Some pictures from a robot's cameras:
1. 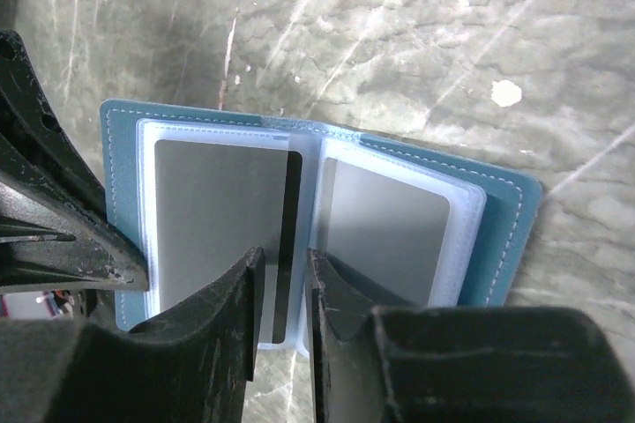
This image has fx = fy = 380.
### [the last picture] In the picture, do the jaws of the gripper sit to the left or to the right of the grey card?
right

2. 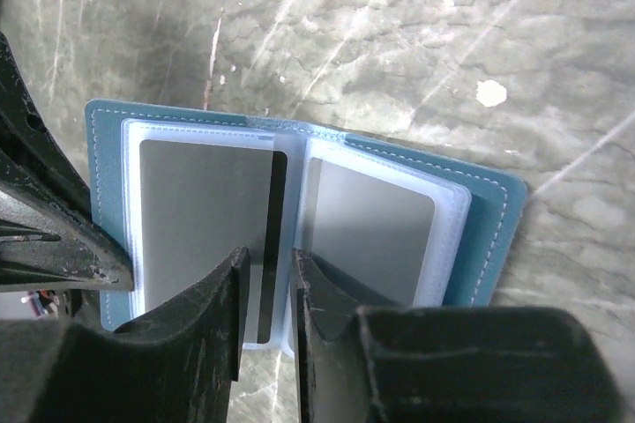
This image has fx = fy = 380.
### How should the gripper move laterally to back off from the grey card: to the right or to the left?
right

